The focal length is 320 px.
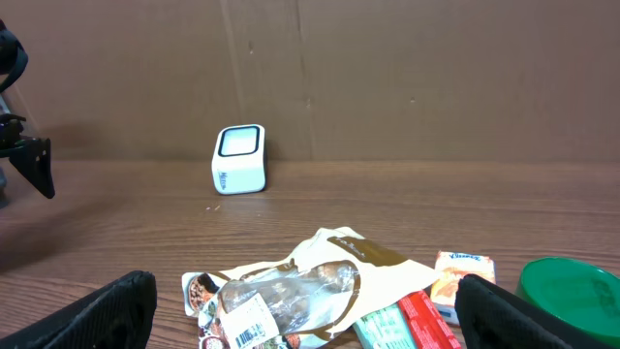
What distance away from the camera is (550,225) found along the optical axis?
15.34 inches

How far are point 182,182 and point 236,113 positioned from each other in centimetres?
17.7

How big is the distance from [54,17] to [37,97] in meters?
0.22

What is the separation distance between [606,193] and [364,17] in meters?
0.44

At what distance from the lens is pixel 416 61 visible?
0.53 meters

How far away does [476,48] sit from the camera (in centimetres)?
50.2

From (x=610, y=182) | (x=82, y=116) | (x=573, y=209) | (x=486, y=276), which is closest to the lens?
(x=486, y=276)

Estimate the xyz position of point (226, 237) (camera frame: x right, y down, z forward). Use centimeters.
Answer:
(-11.3, 8.9, 43.9)

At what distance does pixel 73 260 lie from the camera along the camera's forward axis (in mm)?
422

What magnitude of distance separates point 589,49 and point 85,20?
36.08 inches

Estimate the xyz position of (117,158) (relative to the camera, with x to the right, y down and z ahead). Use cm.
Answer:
(-47.9, -3.7, 78.9)

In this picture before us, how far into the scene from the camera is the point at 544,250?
0.35 m

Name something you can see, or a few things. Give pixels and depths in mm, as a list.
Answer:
- brown cardboard wall (387, 78): 554 mm

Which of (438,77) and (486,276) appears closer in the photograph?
(486,276)

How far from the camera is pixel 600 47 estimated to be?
46.4 centimetres

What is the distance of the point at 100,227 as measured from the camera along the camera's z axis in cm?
49.5

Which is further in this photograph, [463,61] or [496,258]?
[463,61]

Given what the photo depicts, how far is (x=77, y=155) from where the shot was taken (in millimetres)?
819
